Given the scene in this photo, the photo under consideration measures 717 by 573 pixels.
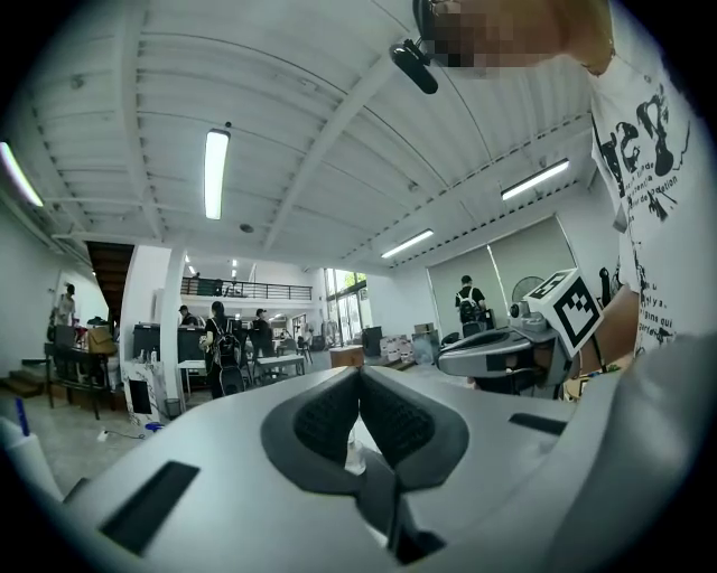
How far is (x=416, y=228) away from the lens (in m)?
3.602

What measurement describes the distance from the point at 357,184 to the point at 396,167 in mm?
573

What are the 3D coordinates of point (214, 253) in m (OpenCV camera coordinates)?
(-2.683, -0.589, 2.570)

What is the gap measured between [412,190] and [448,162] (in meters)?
0.691

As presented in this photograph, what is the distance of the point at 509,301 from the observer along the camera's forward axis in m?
3.503

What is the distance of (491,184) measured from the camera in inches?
86.91

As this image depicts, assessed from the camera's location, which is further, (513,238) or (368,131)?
(513,238)

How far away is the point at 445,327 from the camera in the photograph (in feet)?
15.635

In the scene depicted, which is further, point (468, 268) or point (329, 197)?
point (468, 268)

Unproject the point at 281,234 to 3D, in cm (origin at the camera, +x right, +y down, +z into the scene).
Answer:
(-150.6, -99.5, 308.3)

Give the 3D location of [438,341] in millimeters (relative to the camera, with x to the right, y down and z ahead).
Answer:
(2434, 1739, 4722)

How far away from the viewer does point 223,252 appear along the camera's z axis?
2685 millimetres

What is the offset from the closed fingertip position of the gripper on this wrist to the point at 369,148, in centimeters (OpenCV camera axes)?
(11.5, -163.8, 153.0)

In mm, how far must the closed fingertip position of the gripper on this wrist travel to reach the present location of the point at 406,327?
5923

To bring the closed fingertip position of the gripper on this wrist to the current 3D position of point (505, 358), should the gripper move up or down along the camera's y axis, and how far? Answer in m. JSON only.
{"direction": "down", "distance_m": 0.034}

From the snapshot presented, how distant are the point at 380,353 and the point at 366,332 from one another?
2.951ft

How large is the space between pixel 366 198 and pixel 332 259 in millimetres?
2275

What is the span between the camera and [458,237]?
4.353 metres

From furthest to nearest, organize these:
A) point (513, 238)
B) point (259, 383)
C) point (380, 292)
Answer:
point (380, 292) > point (513, 238) > point (259, 383)

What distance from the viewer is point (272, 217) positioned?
2.530m

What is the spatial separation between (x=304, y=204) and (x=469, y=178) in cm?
264.0

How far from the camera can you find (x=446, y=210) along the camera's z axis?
2.998m

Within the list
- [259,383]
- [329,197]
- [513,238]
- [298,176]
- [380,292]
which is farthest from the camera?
[380,292]

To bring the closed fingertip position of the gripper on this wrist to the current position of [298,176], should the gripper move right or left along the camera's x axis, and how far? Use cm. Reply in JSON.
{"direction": "left", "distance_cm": 71.4}

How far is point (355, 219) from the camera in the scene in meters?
3.026

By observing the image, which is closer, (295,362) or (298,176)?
(298,176)

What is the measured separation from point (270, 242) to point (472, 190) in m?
3.746
